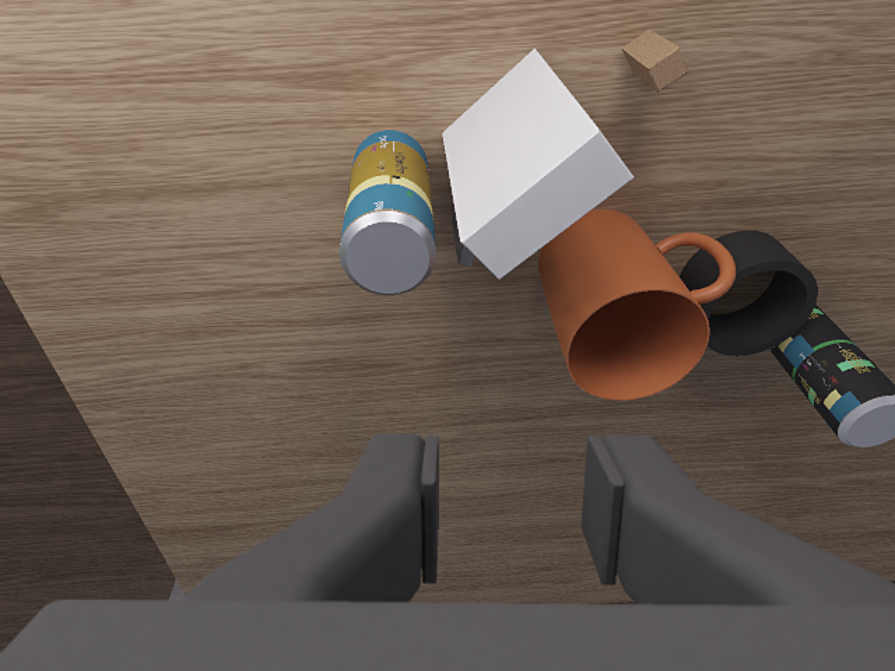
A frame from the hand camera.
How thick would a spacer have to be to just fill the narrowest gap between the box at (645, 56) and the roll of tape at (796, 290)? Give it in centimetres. 16.1
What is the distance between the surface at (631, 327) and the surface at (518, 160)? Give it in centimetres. 22.3
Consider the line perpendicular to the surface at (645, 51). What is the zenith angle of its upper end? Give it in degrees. 90
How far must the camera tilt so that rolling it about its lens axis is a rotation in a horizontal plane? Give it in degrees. 38
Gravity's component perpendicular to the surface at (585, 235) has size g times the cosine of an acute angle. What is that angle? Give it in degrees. 88
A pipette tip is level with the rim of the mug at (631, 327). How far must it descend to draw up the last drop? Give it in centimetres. 11.4
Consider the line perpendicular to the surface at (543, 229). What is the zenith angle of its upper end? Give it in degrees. 0
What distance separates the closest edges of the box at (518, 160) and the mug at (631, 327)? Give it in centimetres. 8.3
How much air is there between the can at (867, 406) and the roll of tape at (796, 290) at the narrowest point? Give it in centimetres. 0.6
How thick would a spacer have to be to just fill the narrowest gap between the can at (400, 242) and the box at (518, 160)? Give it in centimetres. 1.7
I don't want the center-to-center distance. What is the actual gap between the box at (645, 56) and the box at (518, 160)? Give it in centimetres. 4.3
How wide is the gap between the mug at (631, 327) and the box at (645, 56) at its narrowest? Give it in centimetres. 9.9
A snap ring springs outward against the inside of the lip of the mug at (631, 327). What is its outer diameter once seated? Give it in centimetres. 9.3
